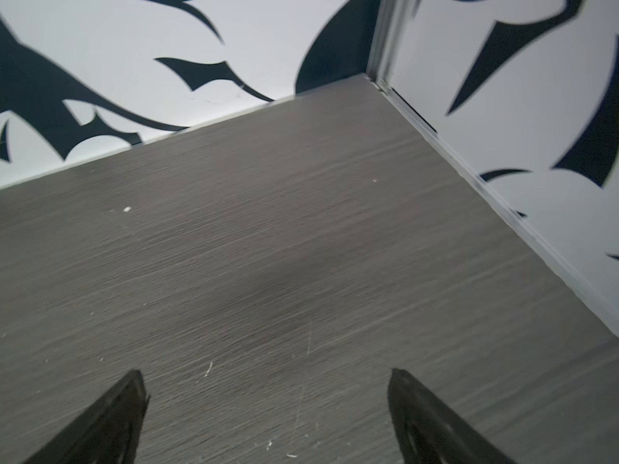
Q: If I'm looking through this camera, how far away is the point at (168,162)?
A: approx. 34.9 centimetres
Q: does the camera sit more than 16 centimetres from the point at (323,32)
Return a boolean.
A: true
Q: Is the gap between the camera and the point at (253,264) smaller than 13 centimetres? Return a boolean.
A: false
